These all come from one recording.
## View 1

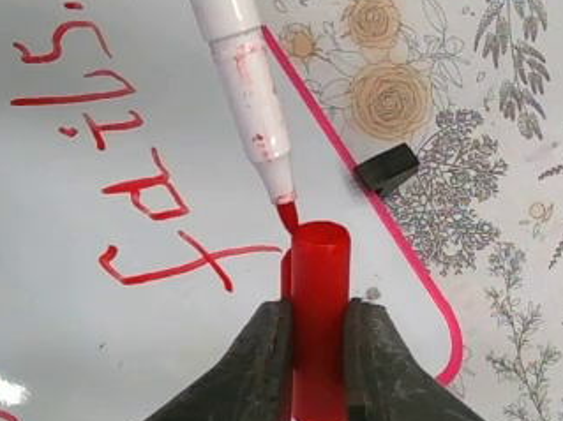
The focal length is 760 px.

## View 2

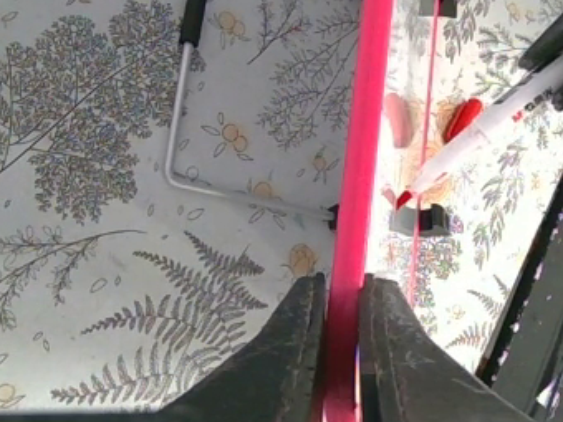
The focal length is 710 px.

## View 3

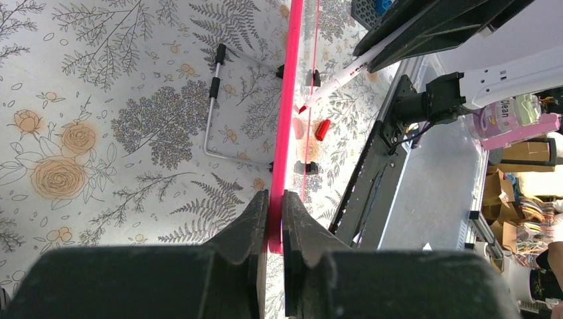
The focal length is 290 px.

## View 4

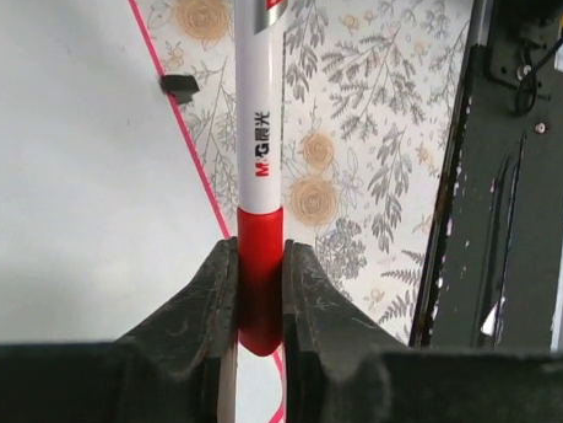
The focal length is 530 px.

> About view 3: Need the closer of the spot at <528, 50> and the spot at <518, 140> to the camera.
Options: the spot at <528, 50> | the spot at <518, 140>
the spot at <528, 50>
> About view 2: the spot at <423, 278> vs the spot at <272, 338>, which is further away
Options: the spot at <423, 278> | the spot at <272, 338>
the spot at <423, 278>
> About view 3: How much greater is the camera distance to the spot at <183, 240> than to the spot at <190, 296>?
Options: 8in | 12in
12in
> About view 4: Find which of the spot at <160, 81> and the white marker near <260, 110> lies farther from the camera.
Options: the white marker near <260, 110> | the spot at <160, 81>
the spot at <160, 81>
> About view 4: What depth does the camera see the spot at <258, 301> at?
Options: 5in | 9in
5in
